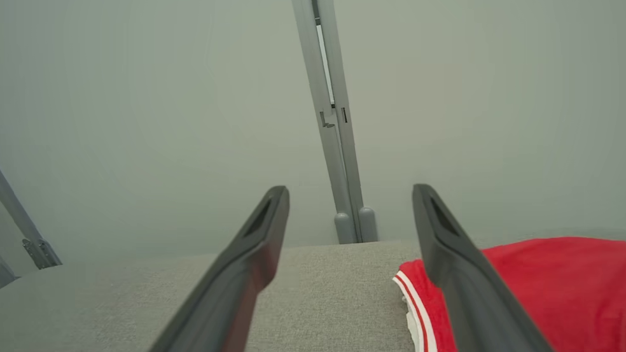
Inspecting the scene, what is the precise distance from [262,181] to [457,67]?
41.9 cm

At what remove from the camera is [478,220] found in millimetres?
607

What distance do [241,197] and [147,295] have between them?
289 mm

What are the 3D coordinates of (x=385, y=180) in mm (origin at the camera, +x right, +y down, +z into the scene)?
(144, 8, 601)

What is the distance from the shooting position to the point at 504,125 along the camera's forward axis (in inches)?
19.96

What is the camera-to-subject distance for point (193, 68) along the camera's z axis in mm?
555

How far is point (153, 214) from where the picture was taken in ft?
2.476

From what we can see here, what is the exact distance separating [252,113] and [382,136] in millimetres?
241

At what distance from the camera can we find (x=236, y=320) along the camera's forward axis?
0.070 meters

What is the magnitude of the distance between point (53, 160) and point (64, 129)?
0.102 meters

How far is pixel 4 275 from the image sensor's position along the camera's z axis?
2.763 feet

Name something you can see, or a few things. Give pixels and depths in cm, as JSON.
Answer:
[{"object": "garment", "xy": [569, 298], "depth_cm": 22.3}]

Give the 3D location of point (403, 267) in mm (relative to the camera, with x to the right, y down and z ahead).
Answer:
(95, 95, 318)

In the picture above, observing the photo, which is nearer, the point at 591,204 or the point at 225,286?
the point at 225,286

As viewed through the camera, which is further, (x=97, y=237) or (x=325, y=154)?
(x=97, y=237)

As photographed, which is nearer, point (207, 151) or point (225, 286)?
point (225, 286)

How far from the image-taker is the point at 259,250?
84 mm

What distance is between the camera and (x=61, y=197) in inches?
30.92
